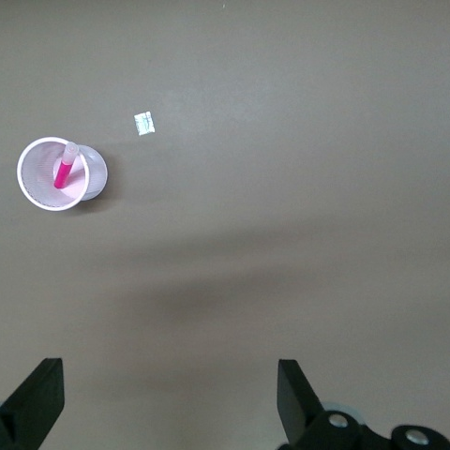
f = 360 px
Operator: Tell me whether the jaws would still fall short of the pink marker once pushed 10 cm along their axis. True or false?
Robot: true
Operator: Where do I need to move, side to side and up and down, to be pointing at the pink marker, in centimeters?
Robot: Move 13.6 cm left and 13.3 cm up to align with the pink marker.
